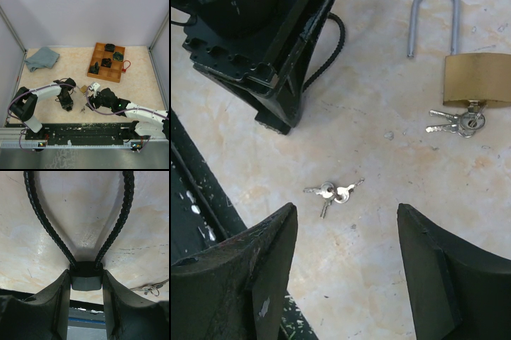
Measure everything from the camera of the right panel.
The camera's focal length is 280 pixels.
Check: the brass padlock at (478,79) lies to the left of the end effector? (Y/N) N.
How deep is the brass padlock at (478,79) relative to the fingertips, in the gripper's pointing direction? Approx. 0.131 meters.
